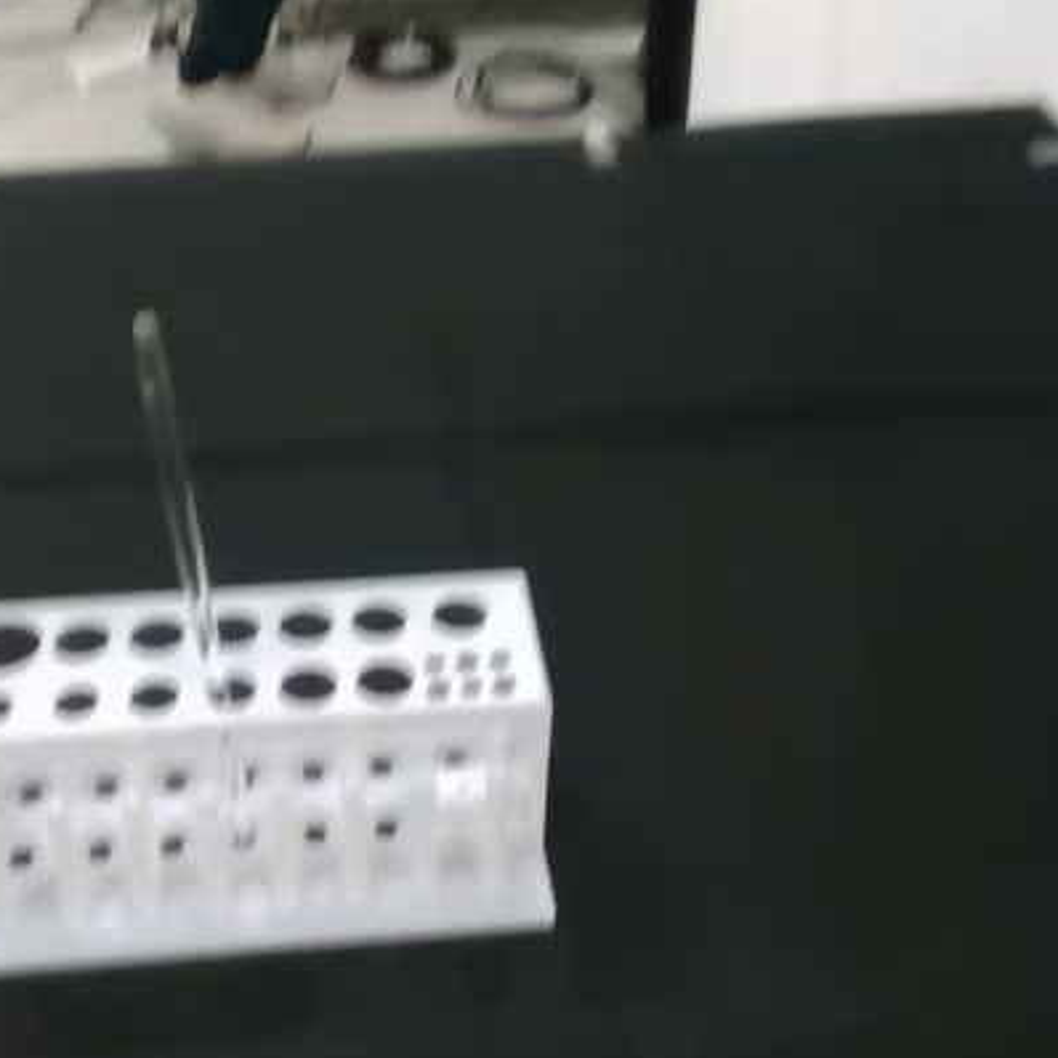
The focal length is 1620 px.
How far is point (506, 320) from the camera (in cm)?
95.3
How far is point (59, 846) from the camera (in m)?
0.597
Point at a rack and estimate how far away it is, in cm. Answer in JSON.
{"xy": [232, 769], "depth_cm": 60.3}
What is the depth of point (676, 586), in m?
0.771
